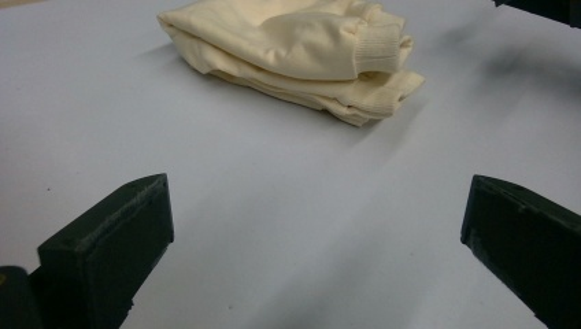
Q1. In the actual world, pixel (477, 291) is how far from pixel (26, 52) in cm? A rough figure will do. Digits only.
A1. 39

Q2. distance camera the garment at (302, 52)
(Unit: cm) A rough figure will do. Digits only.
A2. 20

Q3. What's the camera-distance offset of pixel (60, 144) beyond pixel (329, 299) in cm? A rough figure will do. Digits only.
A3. 5

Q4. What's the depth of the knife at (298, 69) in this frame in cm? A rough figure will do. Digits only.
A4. Can't see any knife

